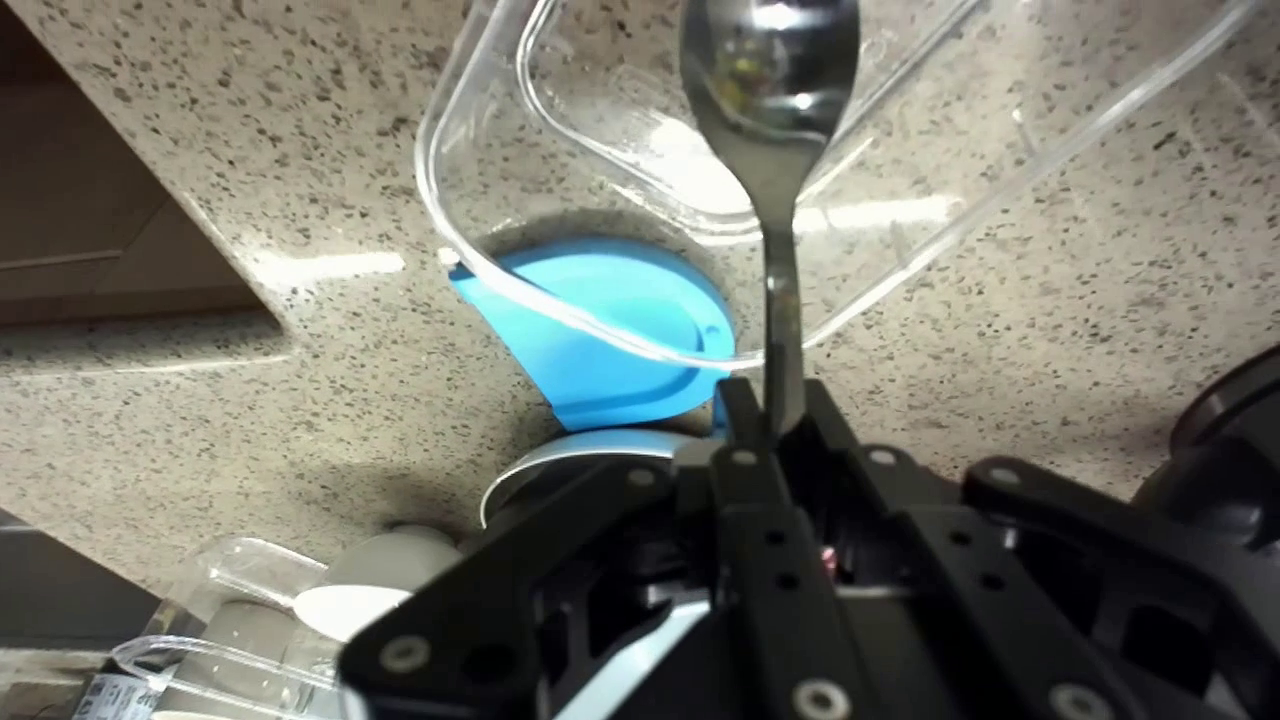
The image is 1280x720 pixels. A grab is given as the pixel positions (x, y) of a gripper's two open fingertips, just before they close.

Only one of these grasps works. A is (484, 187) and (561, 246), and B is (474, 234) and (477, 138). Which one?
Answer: B

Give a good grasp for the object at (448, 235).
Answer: [[510, 250], [538, 182]]

